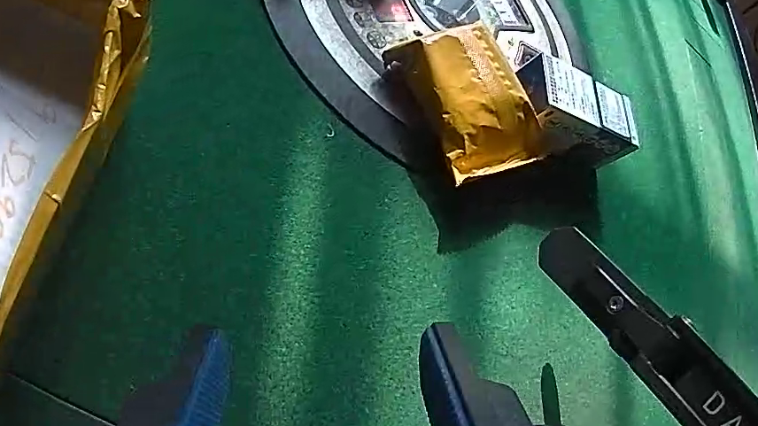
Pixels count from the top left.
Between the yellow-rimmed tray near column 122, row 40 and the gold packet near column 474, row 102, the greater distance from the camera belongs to the gold packet.
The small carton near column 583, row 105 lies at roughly 25.8 centimetres from the camera.
